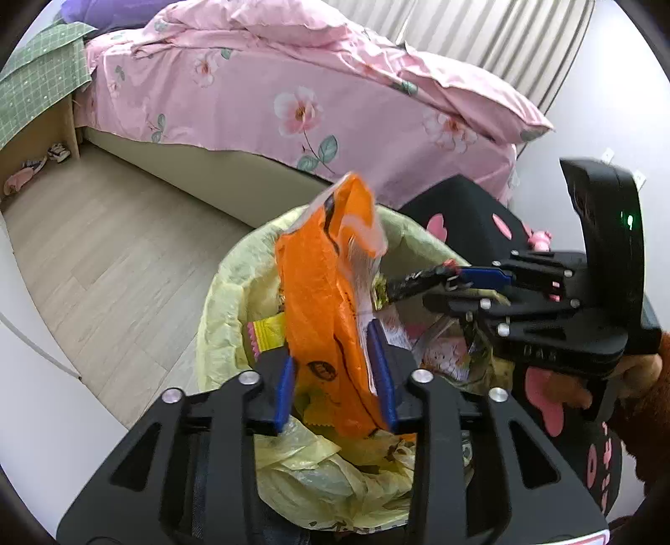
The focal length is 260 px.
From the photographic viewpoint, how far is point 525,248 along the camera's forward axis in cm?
29.3

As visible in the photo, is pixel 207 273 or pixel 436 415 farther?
pixel 207 273

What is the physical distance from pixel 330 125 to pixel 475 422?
0.55m

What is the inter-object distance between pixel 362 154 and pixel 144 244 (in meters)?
0.70

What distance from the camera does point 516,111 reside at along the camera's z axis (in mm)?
314

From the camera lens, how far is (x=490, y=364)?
0.16m

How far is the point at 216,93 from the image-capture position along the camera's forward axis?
49.4cm

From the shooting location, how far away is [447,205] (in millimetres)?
365

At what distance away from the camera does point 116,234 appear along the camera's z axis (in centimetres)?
63.7

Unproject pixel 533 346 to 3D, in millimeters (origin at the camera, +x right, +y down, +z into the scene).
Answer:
(98, 38, 92)

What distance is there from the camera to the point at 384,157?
494mm

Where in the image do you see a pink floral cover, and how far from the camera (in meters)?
(293,97), 0.461 meters

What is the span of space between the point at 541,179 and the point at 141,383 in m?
2.27

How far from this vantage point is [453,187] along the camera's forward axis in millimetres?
364

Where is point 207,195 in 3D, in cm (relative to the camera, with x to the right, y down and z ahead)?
(-40.6, -23.6, 74.9)

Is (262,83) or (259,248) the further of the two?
(262,83)

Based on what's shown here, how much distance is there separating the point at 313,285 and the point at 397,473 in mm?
106

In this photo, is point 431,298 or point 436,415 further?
point 431,298

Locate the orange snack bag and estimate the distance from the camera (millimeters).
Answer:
(327, 302), 101 millimeters

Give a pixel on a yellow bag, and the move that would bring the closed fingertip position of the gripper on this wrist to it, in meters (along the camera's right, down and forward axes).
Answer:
(226, 294), offset (-0.054, -0.021, -0.006)
